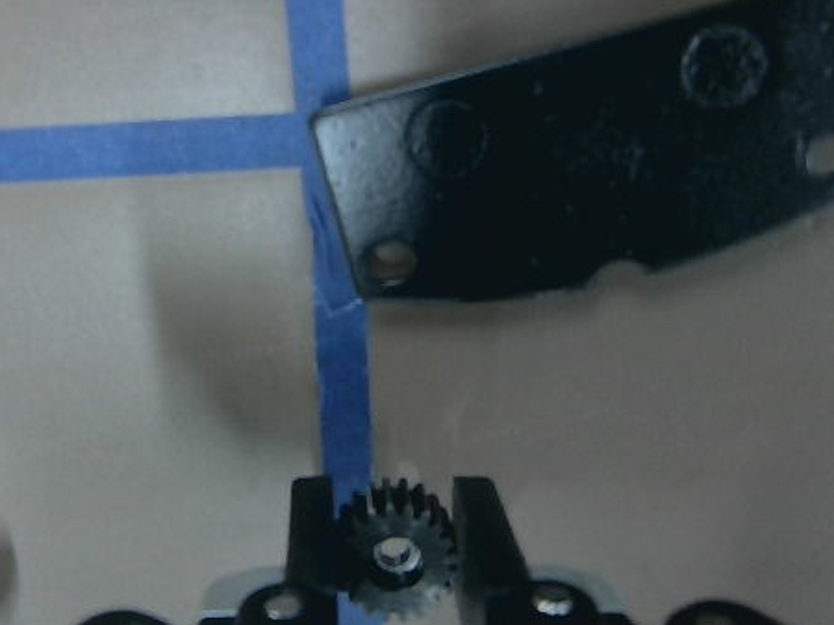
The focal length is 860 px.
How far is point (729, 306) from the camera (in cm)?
15.7
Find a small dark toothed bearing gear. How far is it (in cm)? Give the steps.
Pixel: (397, 529)
Edge pixels: (394, 484), (402, 617)
Apparent size = sqrt((402 - 394)^2 + (617 - 484)^2) = 133 px
True size: about 2.2 cm
Depth = focal length * true size / apparent size = 860 * 2.2 / 133 = 14.2 cm
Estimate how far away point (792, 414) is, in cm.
16.1
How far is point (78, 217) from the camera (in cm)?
16.1
